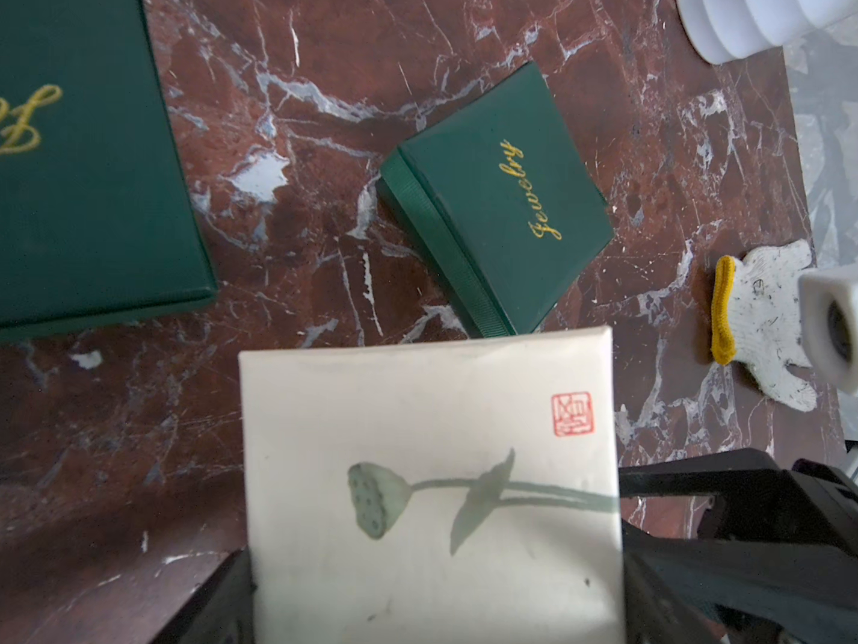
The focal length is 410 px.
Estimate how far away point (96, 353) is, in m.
0.121
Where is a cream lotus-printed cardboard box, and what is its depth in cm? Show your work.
Position in the image: (434, 521)
Endpoints: (249, 539), (619, 518)
Apparent span = √((619 - 249)² + (539 - 518)²) = 371 px
Real span ≈ 8.3 cm
Distance = focal length × real span / apparent span = 410 × 8.3 / 371 = 9.2 cm
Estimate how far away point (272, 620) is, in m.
0.090
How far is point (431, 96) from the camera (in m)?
0.191
